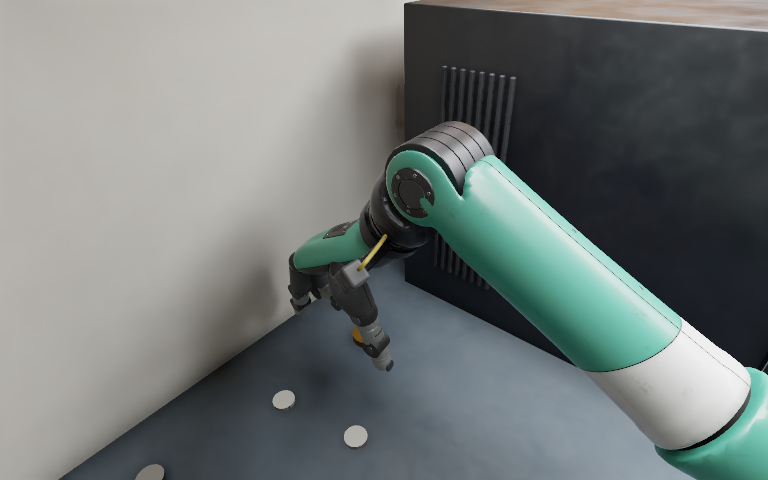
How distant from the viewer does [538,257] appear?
0.314 metres

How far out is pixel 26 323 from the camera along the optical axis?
405 millimetres

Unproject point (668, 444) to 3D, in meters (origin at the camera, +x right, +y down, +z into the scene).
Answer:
(0.188, 0.135, 0.301)

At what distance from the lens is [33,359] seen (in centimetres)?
42.0

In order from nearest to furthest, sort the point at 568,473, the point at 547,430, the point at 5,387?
the point at 5,387, the point at 568,473, the point at 547,430

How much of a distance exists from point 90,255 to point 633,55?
517 millimetres

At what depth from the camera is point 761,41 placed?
33.3 centimetres

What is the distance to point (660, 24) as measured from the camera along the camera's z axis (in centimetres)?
36.8

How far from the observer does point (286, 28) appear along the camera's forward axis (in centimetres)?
50.2

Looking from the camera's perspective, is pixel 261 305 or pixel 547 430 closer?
pixel 547 430

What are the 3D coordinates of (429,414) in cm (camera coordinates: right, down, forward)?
(5.3, 20.2, 53.1)

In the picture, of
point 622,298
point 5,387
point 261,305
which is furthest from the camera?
point 261,305

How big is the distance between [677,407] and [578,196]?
242mm

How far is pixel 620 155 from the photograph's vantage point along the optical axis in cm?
43.2

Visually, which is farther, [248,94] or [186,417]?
[186,417]

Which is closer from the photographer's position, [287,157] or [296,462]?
[296,462]

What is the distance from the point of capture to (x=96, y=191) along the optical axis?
1.349 ft

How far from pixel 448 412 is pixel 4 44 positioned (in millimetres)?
528

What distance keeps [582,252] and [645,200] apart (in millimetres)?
171

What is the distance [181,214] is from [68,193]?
107 millimetres

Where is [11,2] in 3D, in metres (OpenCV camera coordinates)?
(-0.265, -0.169, 0.325)

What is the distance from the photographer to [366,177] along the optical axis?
2.289 feet

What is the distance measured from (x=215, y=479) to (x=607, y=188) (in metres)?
0.497
